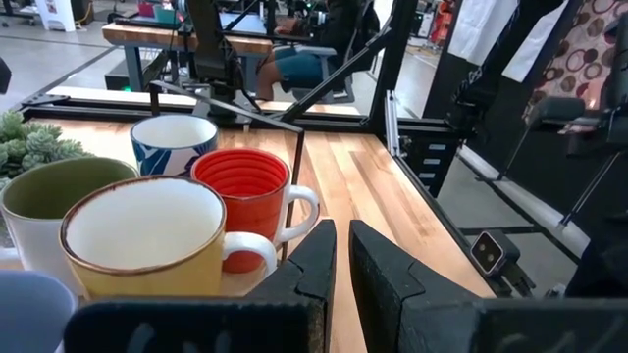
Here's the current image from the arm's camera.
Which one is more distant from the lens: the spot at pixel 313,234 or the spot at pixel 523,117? the spot at pixel 523,117
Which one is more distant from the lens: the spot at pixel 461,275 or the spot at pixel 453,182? the spot at pixel 453,182
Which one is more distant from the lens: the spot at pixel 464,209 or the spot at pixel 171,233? the spot at pixel 464,209
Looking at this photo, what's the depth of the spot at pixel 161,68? about 2.29 m
